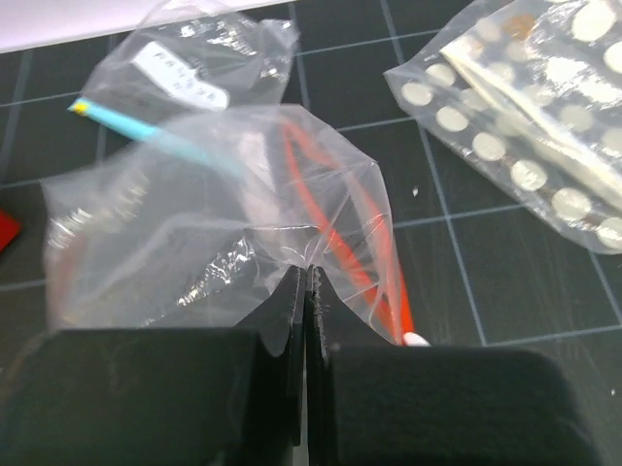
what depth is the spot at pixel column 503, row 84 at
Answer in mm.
354 millimetres
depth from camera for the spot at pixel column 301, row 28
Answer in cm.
42 centimetres
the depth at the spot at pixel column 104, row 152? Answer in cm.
38 centimetres
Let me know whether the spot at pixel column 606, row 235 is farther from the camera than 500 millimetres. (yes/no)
No
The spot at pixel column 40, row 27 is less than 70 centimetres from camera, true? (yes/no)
Yes
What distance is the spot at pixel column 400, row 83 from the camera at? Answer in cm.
37 centimetres
